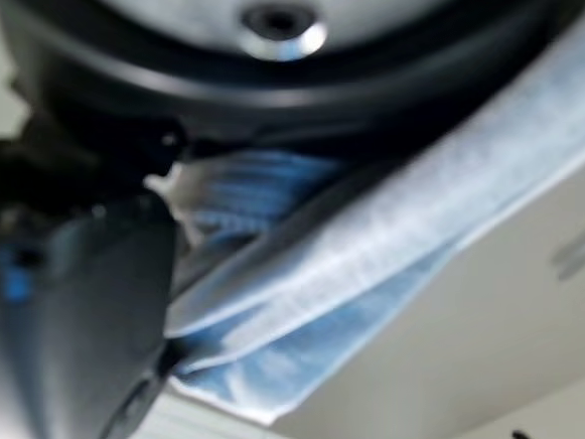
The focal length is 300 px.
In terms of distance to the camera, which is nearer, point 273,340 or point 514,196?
point 514,196

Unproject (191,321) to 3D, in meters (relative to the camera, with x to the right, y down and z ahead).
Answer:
(-0.030, 0.030, 0.089)

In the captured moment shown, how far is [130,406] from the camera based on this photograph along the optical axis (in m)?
0.08

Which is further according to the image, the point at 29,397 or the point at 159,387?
the point at 159,387

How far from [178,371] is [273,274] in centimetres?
4.6

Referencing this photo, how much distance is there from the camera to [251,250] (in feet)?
0.27

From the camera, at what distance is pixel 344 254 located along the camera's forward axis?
75 mm

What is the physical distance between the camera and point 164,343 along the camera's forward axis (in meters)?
0.09

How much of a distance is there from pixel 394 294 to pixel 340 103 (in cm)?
4.9

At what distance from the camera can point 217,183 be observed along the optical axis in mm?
74

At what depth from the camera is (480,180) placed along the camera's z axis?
0.209 ft

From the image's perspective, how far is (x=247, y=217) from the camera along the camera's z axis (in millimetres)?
75

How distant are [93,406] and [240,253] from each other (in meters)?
0.05

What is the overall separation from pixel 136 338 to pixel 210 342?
0.094 feet

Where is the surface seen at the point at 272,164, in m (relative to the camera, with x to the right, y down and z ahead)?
(-0.005, -0.012, 0.069)

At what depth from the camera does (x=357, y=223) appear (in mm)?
73

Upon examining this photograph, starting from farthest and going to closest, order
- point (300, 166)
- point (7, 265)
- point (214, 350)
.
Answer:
1. point (214, 350)
2. point (300, 166)
3. point (7, 265)

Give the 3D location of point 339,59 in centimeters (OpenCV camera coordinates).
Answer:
(0.8, -2.8, 5.5)

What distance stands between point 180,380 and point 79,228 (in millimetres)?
72

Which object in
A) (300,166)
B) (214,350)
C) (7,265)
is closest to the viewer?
(7,265)

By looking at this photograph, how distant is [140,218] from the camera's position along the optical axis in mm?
62

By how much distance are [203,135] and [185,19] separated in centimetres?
2.0

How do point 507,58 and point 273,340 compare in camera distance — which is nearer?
point 507,58
